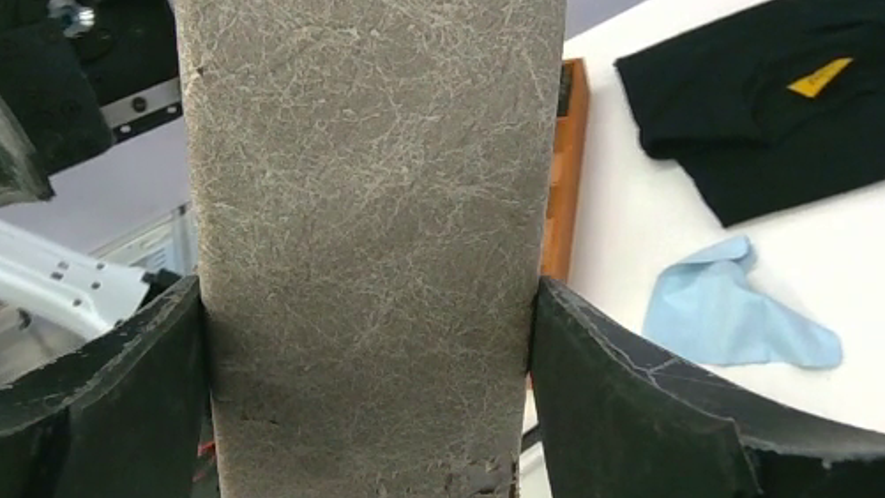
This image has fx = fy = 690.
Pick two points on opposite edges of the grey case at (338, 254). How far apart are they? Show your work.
Actual size: about 6.2 cm
Opposite edges: (201, 256), (540, 252)
Size in the image = sqrt((540 - 201)^2 + (256 - 252)^2) = 339 px
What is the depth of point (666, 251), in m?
0.570
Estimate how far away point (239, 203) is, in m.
0.120
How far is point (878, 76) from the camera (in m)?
0.576
